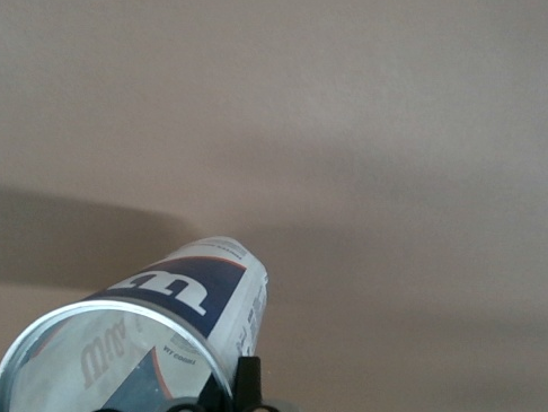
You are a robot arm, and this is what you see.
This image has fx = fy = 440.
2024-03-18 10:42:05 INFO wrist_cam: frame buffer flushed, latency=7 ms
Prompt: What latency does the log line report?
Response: The log line reports a latency of 7 ms.

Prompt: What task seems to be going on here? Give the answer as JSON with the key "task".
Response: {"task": "picking up or holding a can with a gripper"}

Prompt: Point column 9, row 334 or the can at column 196, row 292, which one's closer?
Response: the can at column 196, row 292

Prompt: Distance from point column 506, row 244 to the can at column 196, row 292, in inches? Round it.
Response: 17 in

Prompt: How far is the spot at column 227, row 411 from me, looking through this camera, in inches? Round it.
Response: 5 in

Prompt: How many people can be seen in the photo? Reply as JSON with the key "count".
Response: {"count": 0}

Prompt: Along the viewing direction, how far away is point column 256, row 104, in inches? Round it.
Response: 15 in

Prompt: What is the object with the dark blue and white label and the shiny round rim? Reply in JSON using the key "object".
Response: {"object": "can"}

